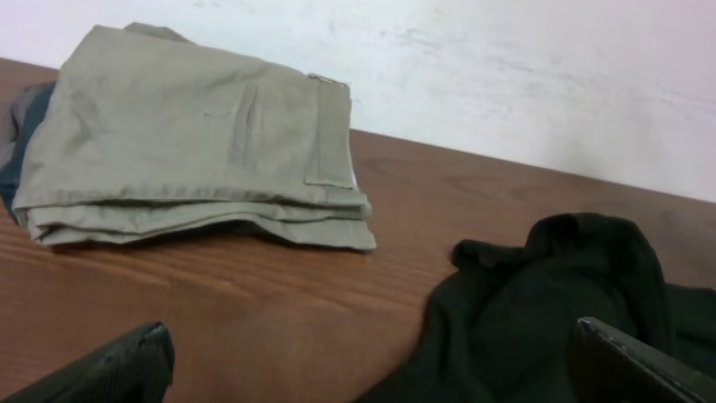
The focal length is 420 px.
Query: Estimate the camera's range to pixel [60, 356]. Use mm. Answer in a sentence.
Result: I'd estimate 253 millimetres.
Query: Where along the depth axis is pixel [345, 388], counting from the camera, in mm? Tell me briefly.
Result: 272 millimetres.
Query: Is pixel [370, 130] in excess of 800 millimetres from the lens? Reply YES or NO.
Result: NO
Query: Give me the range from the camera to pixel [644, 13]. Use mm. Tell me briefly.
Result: Roughly 530 millimetres from the viewpoint.
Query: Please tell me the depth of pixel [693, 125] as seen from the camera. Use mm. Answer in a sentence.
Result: Its depth is about 607 millimetres.
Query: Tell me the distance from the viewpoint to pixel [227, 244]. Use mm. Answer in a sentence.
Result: Pixel [227, 244] sits about 363 millimetres away.
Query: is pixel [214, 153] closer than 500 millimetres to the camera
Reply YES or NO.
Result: YES
